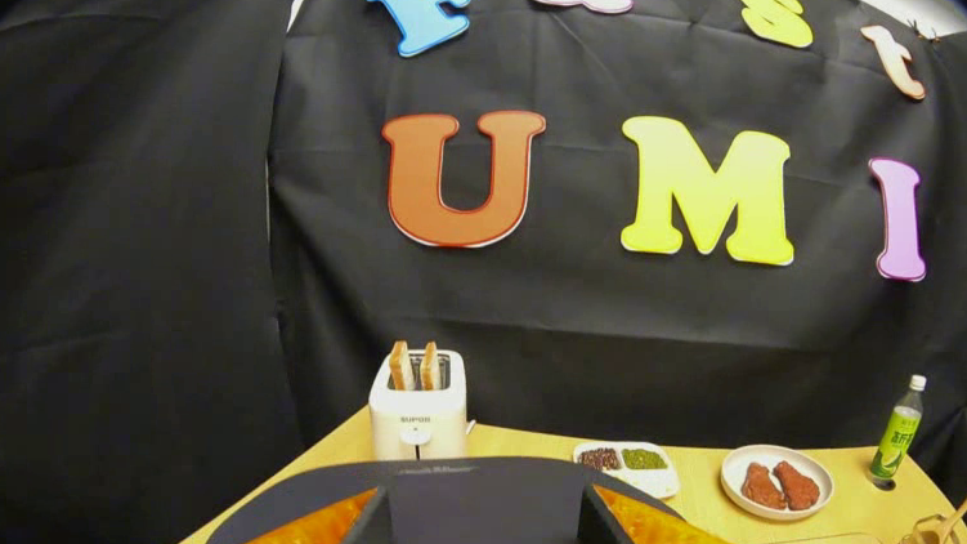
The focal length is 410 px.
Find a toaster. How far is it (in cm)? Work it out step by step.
Location: (419, 405)
Edge pixels: (370, 409), (466, 403)
Span in pixels = √((466 − 370)² + (409 − 403)²) = 96 px
Real span ≈ 11.5 cm
Depth = focal length × real span / span in pixels = 410 × 11.5 / 96 = 49.1 cm
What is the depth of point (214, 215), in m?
0.630
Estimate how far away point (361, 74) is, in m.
0.666
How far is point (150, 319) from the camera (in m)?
0.547
